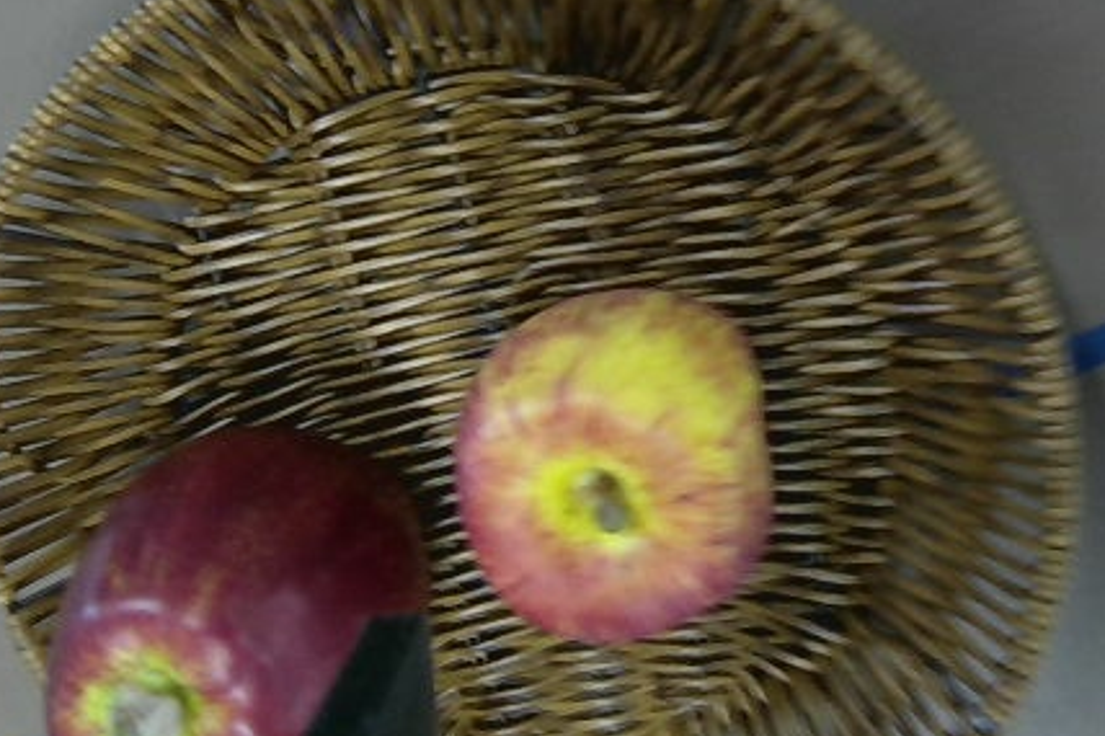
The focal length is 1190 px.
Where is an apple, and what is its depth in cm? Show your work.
Pixel: (610, 450)
Endpoints: (593, 293), (631, 639)
Apparent size = √((631 - 593)² + (639 - 293)²) = 348 px
True size ≈ 6.9 cm
Distance from the camera = focal length · true size / apparent size = 1190 · 6.9 / 348 = 23.6 cm
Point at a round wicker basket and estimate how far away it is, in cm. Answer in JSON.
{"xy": [411, 122], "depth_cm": 26.9}
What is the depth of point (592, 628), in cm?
23.7
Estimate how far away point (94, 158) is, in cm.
26.4
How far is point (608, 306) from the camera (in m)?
0.233
